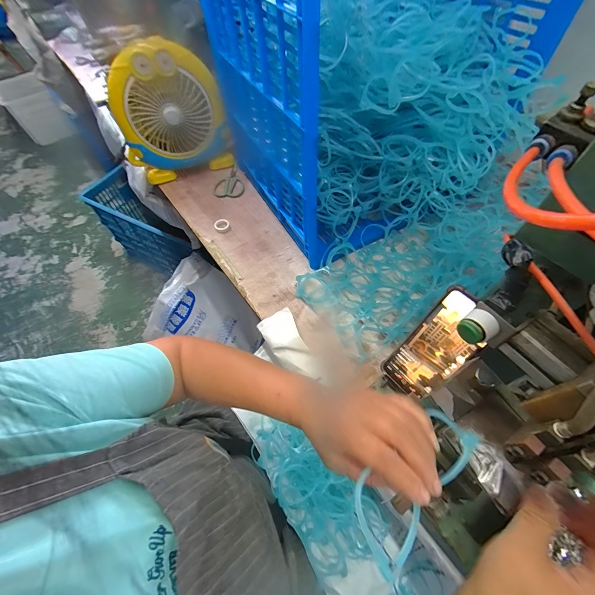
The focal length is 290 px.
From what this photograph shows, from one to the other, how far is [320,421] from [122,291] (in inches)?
59.63

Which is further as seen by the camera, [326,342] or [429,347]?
[326,342]

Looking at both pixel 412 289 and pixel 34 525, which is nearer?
pixel 34 525

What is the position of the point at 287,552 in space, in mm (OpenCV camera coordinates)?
(-13, 356, 403)

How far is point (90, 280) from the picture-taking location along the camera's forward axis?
5.034ft

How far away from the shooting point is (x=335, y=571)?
1.399 ft

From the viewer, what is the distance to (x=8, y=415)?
18.4 centimetres

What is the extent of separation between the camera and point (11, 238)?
1.647 m

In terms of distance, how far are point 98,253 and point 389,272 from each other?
1679mm

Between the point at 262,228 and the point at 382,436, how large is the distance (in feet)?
1.816

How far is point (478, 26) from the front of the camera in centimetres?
47.0

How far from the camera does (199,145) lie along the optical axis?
29.43 inches

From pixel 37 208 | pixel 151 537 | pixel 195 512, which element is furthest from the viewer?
pixel 37 208

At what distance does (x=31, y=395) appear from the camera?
0.201 metres

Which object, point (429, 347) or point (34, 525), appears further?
point (429, 347)

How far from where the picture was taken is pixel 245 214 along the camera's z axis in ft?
2.309

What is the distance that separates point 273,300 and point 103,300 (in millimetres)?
1279

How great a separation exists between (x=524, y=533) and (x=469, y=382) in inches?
4.48

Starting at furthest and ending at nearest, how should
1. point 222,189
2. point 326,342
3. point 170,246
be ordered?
1. point 170,246
2. point 222,189
3. point 326,342

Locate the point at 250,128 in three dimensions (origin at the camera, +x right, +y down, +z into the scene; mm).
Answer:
(-97, -348, 592)

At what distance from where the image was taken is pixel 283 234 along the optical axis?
0.665 m

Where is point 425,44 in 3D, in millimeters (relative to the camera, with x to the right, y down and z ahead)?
(196, -389, 442)

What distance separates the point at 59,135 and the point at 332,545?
8.957 ft
